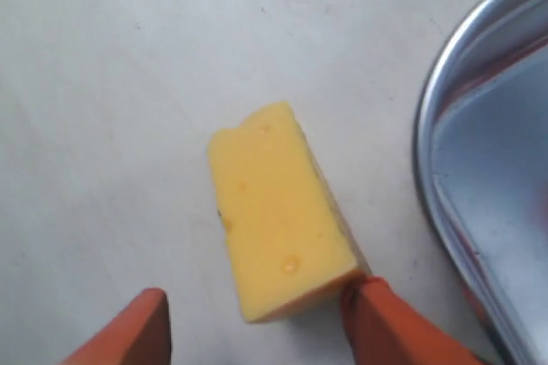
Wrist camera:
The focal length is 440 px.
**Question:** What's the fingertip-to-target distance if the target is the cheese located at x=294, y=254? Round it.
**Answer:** The gap is 1 inch.

